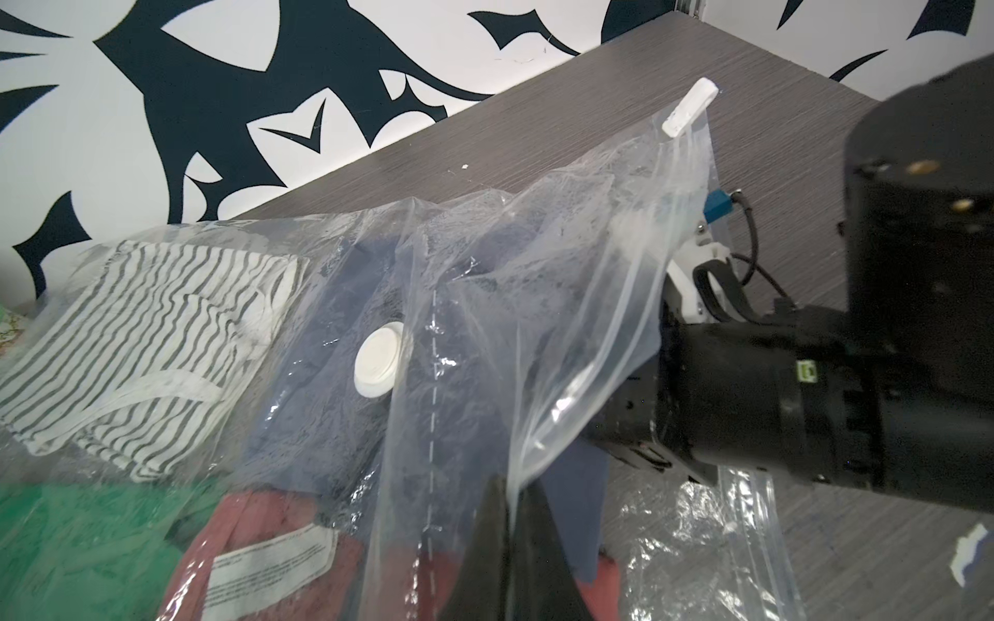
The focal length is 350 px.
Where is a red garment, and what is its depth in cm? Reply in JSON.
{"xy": [253, 516], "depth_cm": 22.7}
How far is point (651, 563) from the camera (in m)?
0.196
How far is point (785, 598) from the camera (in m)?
0.180
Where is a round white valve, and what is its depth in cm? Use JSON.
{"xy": [378, 358], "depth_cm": 24.5}
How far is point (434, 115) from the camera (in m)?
0.503
